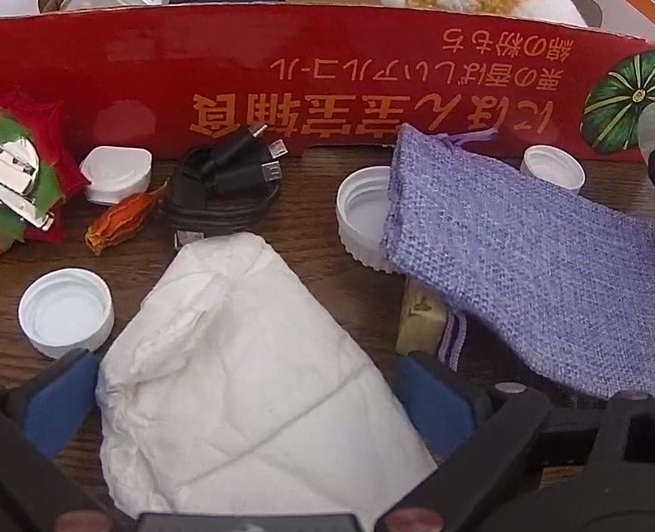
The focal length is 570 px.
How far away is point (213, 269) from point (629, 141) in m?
0.212

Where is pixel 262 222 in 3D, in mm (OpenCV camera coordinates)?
(-24, -16, 203)

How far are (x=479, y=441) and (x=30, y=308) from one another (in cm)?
13.7

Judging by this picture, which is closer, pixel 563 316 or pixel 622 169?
pixel 563 316

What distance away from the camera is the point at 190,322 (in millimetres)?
148

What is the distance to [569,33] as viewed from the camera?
19.5cm

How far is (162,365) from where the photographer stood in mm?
140

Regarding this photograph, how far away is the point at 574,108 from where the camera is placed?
0.745ft

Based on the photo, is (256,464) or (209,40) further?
(209,40)

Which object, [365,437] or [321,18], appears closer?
[365,437]

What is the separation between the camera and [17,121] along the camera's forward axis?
0.554 ft

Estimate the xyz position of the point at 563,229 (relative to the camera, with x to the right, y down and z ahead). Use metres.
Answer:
(0.093, -0.013, 0.208)

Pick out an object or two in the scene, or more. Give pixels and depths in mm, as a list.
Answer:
- large white lid (364, 208): 197 mm
- white bottle cap (66, 310): 159 mm
- open red cardboard box (330, 72): 197 mm
- purple woven pouch (549, 261): 195 mm
- crumpled white cloth (246, 374): 143 mm
- white plug adapter (118, 172): 196 mm

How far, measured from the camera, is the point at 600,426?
0.087m

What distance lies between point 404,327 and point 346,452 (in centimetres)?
4.5

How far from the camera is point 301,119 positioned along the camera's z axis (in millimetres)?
213

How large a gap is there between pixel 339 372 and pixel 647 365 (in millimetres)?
112

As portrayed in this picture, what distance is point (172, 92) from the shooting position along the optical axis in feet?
0.635
